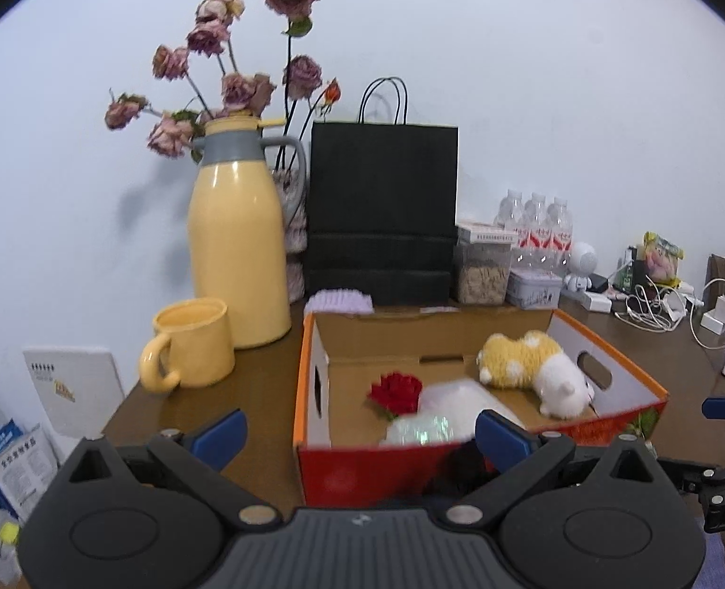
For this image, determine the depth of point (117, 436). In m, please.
approximately 0.271 m
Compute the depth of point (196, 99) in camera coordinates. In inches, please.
approximately 23.1 in
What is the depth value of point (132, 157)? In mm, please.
approximately 617 mm
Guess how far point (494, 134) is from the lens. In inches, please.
approximately 26.1 in
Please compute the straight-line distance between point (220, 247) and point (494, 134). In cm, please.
approximately 59.3 cm
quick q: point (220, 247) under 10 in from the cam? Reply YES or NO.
NO
